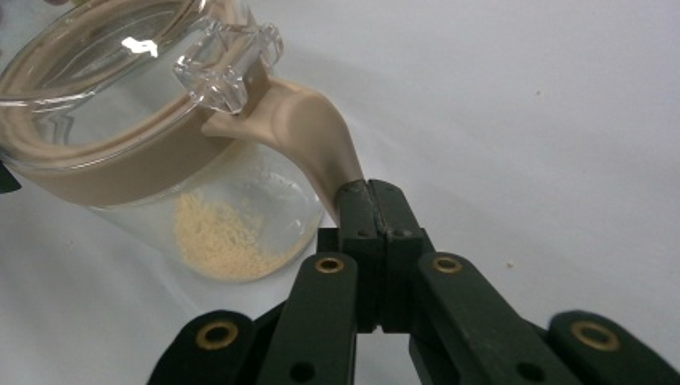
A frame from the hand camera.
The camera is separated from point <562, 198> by 15 cm.
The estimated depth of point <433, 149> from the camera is 18 cm.
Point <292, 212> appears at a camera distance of 17 cm.
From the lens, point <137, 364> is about 15 cm away.
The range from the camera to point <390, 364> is 13 cm.
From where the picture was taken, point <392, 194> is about 10 cm away.
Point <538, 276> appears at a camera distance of 13 cm.
